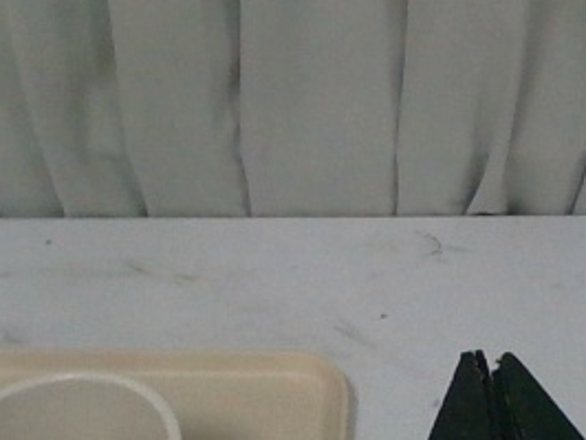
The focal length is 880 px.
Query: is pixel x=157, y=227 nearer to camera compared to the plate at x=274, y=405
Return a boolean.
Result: false
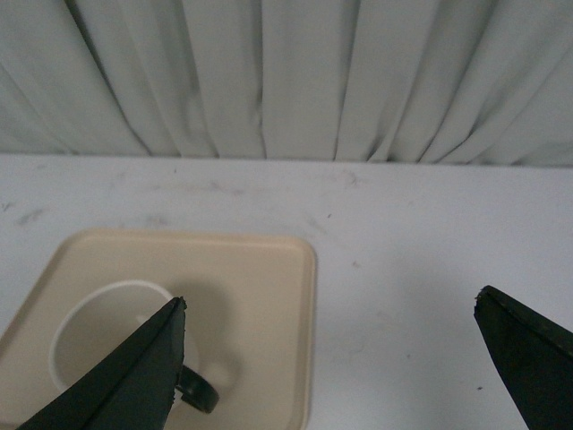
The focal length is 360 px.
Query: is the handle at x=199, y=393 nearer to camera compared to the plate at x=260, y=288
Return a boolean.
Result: true
